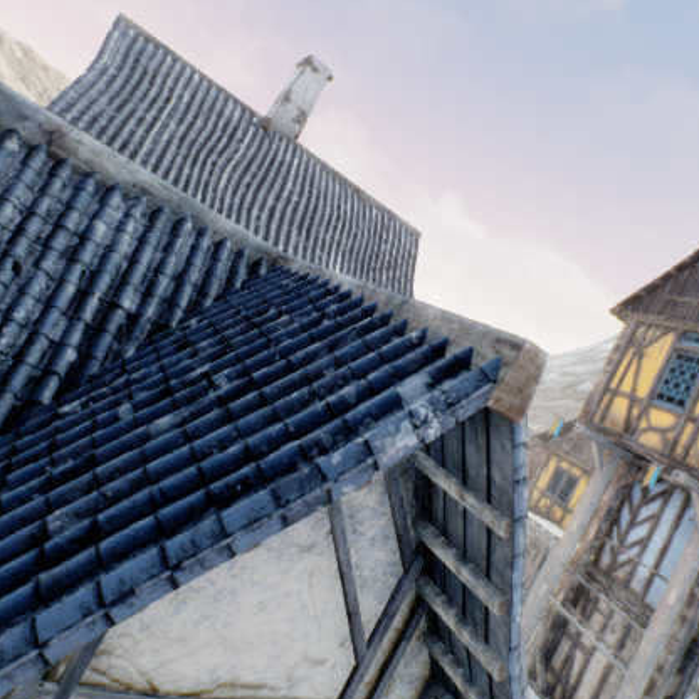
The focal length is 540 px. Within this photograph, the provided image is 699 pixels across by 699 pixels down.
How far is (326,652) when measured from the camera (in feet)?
11.1

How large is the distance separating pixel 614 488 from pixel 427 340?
13111 mm

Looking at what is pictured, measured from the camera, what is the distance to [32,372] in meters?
3.37

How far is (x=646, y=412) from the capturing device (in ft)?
39.5

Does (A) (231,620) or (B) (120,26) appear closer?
(A) (231,620)

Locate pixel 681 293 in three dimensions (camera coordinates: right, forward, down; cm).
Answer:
(792, 1258, -141)

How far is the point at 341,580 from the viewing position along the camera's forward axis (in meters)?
3.28

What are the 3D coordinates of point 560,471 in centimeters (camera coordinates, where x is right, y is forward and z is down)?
(1001, 2628, 556)

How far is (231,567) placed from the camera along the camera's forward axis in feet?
9.67

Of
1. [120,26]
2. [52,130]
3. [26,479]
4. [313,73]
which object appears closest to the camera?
[26,479]

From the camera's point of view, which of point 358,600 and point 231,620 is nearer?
point 231,620

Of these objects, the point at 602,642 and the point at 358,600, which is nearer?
the point at 358,600

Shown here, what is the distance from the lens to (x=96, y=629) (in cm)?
178

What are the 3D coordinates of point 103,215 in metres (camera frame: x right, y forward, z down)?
(-1.82, 3.91, -1.01)

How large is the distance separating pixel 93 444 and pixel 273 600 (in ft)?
4.19

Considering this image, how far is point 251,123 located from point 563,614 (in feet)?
46.3

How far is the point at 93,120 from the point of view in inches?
411

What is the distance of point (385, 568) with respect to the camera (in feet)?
11.2

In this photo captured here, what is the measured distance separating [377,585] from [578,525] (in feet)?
38.6

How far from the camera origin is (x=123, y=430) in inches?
109

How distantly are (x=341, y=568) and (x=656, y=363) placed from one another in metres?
11.5

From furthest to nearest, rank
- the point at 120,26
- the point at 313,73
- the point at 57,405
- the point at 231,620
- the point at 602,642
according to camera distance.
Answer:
the point at 313,73, the point at 602,642, the point at 120,26, the point at 57,405, the point at 231,620

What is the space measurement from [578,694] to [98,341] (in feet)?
45.3
